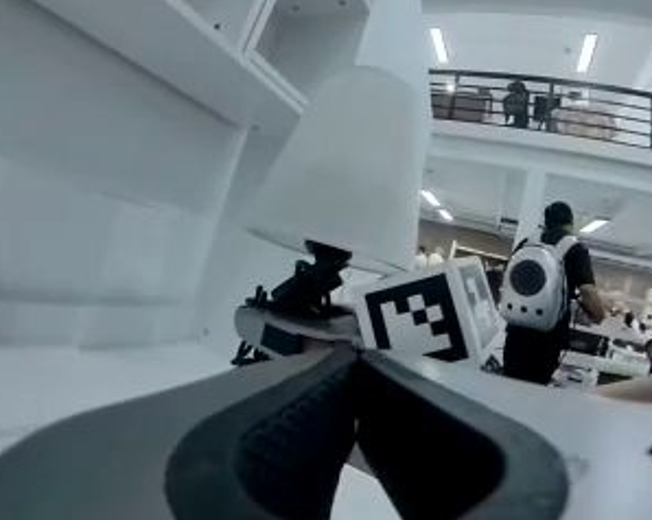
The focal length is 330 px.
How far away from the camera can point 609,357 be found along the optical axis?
3.625 metres

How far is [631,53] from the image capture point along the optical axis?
3156 millimetres

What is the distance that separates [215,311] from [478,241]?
5.198m

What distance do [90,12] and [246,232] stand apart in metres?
0.515

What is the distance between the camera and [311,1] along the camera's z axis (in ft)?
2.019

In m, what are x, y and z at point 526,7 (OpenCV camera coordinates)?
(2.981, -3.624, 3.430)

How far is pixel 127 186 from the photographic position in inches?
22.05

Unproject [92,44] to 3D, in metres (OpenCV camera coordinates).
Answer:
(-0.389, -0.324, 0.403)

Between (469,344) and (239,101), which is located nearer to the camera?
(469,344)

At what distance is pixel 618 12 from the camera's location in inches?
111.30

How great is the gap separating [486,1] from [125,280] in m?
5.665

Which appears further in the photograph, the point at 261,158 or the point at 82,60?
the point at 261,158

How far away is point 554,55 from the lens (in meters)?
3.800

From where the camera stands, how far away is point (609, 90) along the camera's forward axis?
10.521ft

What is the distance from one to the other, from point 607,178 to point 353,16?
13.566 feet

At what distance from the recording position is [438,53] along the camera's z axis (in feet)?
15.396

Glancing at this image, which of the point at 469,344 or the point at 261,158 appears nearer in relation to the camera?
the point at 469,344
